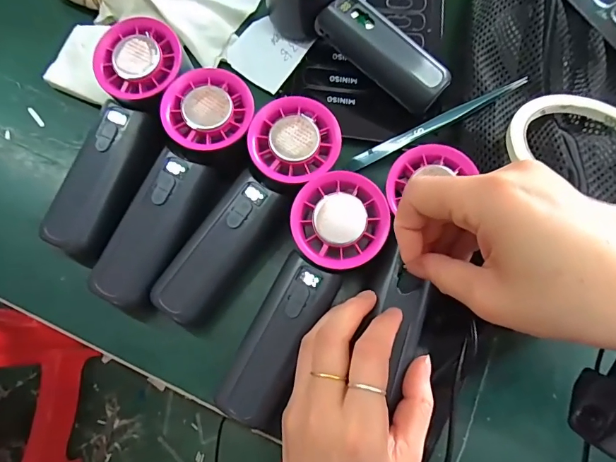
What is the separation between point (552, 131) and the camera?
0.824 feet

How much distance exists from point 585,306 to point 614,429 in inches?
2.22

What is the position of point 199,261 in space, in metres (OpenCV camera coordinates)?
(-0.066, 0.019, 0.246)

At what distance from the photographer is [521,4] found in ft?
0.961

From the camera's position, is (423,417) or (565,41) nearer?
(423,417)

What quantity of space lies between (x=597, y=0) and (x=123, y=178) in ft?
1.202

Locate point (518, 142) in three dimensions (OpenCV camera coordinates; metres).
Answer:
(0.125, -0.053, 0.238)

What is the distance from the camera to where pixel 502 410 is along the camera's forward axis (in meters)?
0.261

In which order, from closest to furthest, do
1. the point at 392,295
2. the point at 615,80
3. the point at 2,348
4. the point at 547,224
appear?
the point at 547,224 → the point at 392,295 → the point at 615,80 → the point at 2,348

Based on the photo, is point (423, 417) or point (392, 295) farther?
point (392, 295)

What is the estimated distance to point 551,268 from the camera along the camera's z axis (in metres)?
0.155

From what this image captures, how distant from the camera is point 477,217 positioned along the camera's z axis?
168 mm

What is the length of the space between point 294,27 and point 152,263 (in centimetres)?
21.0

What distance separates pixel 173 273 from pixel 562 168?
0.238 meters

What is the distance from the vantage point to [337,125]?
0.254 m

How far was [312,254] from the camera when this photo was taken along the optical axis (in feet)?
0.769

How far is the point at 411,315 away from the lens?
0.245 meters

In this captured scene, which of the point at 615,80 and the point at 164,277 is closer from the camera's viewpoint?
the point at 164,277

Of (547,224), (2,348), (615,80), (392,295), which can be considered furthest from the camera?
(2,348)

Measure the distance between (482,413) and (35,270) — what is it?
1.020 feet

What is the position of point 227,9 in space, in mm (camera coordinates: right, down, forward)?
(-65, -178, 324)

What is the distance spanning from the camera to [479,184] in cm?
16.8
